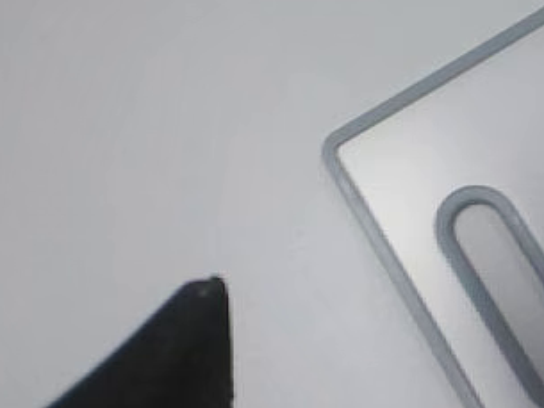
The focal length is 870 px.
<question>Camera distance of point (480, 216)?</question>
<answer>16.2 inches</answer>
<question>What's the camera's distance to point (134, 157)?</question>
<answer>18.1 inches</answer>
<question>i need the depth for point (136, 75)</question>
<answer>18.3 inches</answer>
